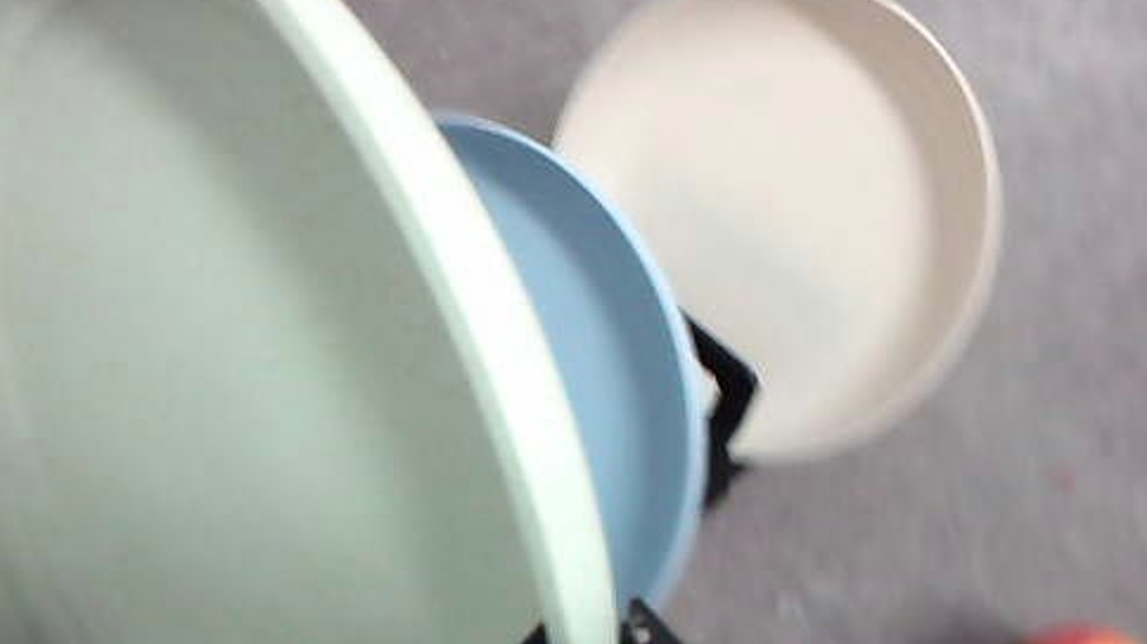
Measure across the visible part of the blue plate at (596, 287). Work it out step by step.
True span ≈ 13.3 cm
Opposite edges: (530, 141), (687, 557)
Apparent span = √((687 − 530)² + (557 − 141)²) = 445 px
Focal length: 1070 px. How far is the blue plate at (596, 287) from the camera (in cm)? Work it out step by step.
Depth = focal length × true span / apparent span = 1070 × 13.3 / 445 = 32.0 cm
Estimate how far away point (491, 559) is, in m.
0.136
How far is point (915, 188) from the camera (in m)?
0.419
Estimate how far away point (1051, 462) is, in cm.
50.8
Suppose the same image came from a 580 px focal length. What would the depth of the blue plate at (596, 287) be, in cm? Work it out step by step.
Depth = focal length × true span / apparent span = 580 × 13.3 / 445 = 17.3 cm
